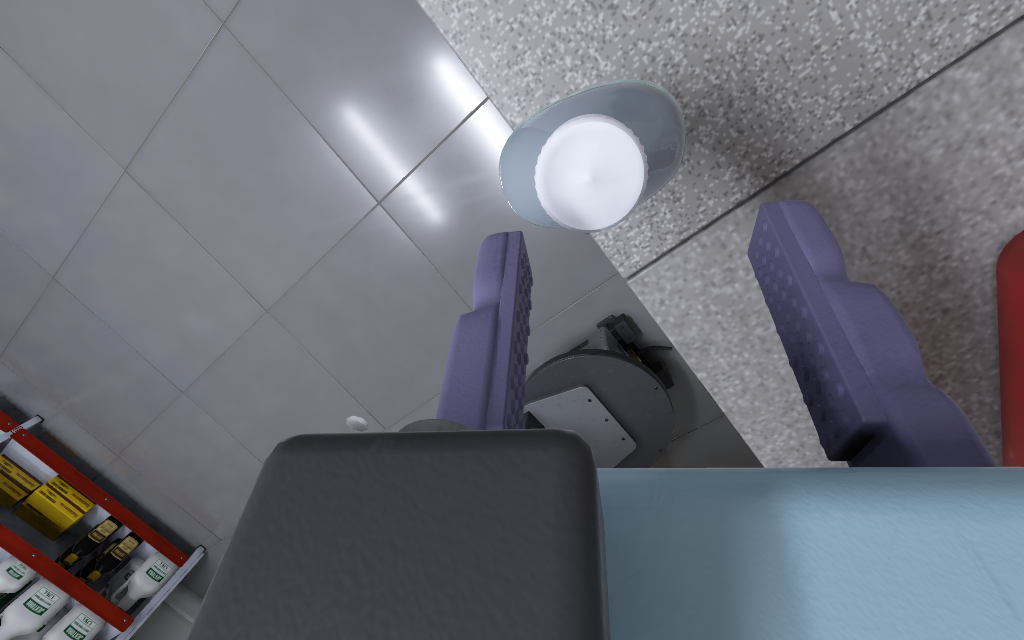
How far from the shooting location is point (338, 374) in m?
1.610

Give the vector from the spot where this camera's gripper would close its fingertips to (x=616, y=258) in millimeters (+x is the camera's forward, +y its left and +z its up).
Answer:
(293, -92, 39)

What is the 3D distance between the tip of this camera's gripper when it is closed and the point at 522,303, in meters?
0.022

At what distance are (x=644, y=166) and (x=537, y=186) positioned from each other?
0.100 ft

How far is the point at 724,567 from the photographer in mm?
46

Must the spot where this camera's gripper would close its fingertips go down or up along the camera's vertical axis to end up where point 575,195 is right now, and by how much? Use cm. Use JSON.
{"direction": "up", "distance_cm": 1.8}

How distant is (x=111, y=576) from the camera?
2121mm

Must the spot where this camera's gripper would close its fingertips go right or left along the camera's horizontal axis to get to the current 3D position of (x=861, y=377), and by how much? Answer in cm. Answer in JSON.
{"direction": "right", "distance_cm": 5.1}

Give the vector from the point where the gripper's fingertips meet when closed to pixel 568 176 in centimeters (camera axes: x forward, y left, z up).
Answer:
(0.9, -1.1, 2.3)

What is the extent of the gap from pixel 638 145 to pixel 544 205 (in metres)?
0.030

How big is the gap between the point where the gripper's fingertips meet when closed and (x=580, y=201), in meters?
0.026

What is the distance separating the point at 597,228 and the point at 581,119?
0.099ft

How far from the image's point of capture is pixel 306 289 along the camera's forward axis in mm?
1486

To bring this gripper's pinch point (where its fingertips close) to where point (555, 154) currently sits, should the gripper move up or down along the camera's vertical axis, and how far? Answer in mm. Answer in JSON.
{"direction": "up", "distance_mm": 29}

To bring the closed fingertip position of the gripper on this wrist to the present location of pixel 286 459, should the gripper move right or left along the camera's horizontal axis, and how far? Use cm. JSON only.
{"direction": "left", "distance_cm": 2.6}

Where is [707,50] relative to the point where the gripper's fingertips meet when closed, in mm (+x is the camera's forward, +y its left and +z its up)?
(218, -144, 187)

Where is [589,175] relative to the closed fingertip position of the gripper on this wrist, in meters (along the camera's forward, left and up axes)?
(0.008, -0.017, 0.023)

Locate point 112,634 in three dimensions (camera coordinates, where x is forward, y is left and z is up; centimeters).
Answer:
(181.1, 164.3, -129.3)

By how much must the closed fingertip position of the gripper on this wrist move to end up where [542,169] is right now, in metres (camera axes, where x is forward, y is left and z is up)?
(0.009, -0.004, 0.025)

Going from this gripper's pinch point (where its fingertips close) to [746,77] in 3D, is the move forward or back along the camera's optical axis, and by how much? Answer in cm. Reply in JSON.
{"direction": "forward", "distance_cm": 22.1}
